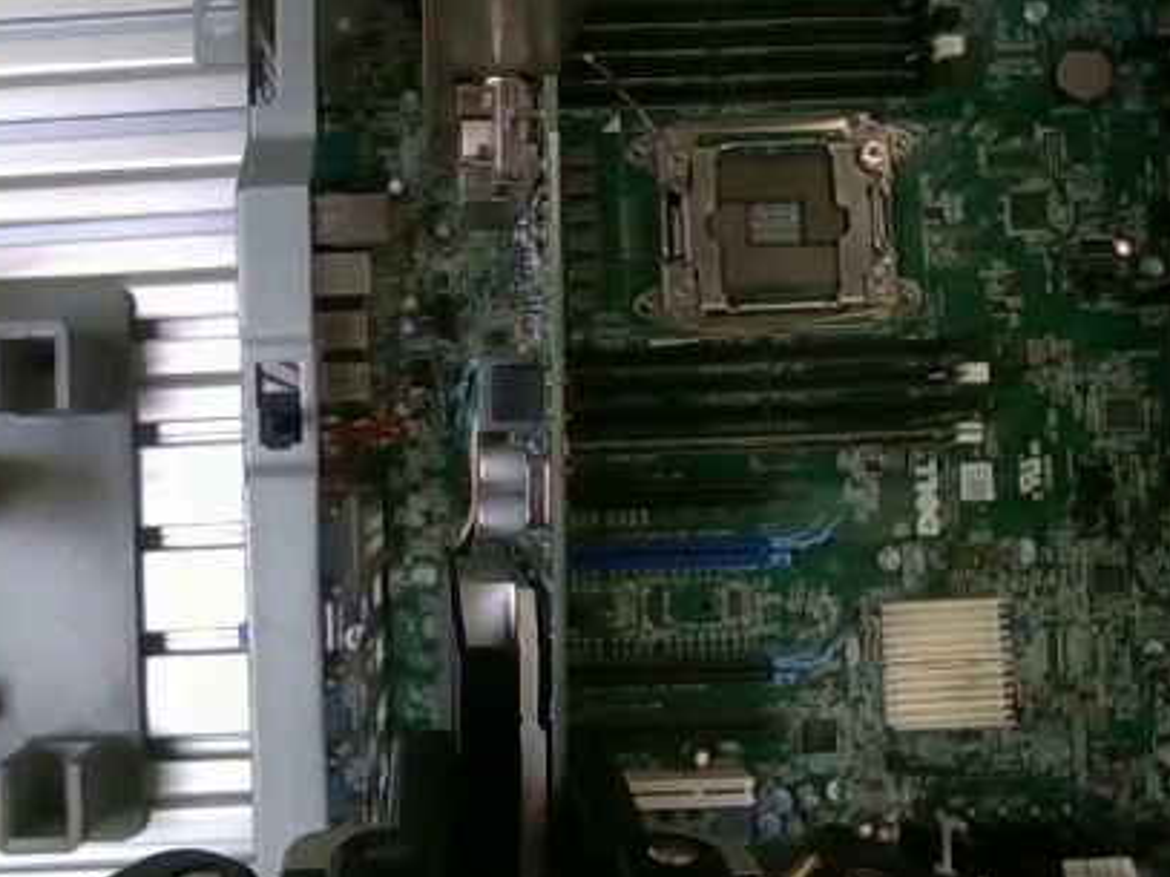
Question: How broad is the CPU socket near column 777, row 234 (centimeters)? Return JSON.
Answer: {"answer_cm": 8.0}

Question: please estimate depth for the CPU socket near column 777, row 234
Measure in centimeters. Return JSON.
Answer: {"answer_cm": 40.2}

